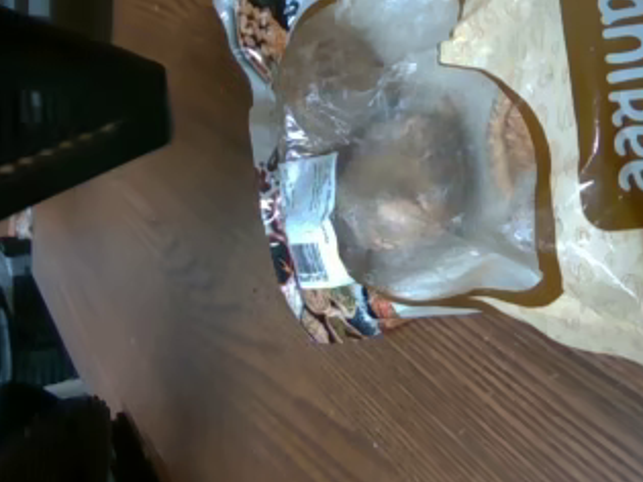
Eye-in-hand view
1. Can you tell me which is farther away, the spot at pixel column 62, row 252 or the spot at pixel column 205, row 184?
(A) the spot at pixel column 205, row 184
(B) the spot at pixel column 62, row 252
B
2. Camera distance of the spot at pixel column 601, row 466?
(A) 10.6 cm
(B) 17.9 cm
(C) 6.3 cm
B
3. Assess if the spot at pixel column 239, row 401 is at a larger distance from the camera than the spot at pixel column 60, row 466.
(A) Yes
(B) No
A
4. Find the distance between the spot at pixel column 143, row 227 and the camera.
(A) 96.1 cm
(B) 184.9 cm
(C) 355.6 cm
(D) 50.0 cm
D
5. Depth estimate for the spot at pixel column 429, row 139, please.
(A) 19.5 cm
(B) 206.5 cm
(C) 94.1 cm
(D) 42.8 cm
A
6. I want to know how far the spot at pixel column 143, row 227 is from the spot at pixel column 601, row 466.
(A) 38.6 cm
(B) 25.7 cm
A
